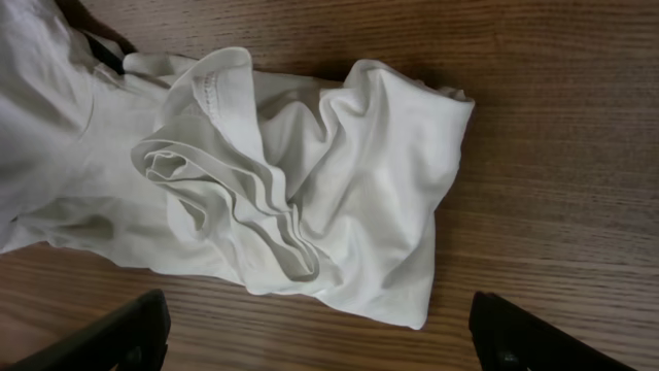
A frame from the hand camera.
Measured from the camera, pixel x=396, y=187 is 0.175 meters away.
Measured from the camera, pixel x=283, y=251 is 0.204 meters away.
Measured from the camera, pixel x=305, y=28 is 0.198 meters away.
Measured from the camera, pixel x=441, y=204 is 0.215 meters away.
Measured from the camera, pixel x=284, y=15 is 0.199 meters away.
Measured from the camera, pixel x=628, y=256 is 0.198 meters away.
